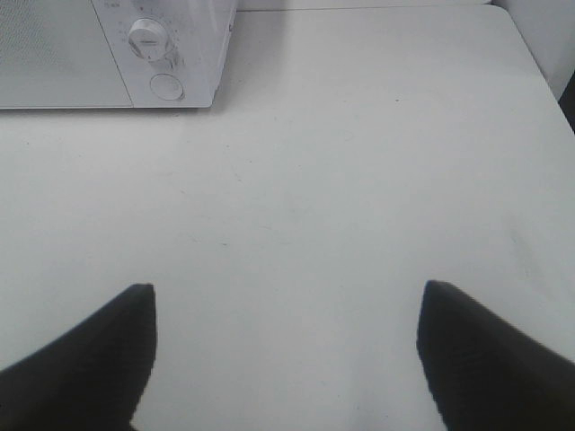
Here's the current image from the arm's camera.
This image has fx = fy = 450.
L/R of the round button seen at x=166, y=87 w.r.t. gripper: left
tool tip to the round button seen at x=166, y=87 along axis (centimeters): 41
